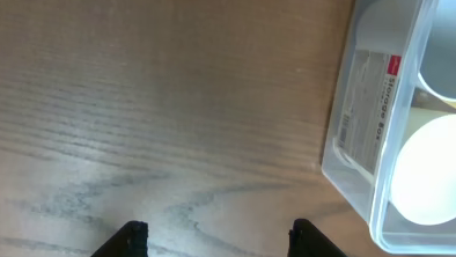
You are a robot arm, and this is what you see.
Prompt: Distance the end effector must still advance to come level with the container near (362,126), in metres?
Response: 0.157

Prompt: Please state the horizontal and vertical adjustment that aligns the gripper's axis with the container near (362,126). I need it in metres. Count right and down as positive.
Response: (+0.106, +0.055)

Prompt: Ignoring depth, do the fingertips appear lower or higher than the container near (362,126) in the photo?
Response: lower

